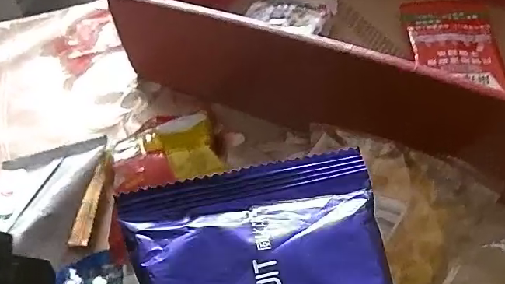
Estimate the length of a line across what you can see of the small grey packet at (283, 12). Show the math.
Real size: about 5.7 cm
Edge pixels: (246, 9), (333, 18)
Apparent size = sqrt((333 - 246)^2 + (18 - 9)^2) = 87 px
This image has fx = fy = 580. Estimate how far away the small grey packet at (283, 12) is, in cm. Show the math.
Distance = focal length * real size / apparent size = 580 * 5.7 / 87 = 38.0 cm
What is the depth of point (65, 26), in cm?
42.0
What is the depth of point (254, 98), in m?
0.318
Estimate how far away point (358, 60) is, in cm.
25.4
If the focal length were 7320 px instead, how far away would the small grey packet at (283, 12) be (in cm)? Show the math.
Distance = focal length * real size / apparent size = 7320 * 5.7 / 87 = 479.6 cm
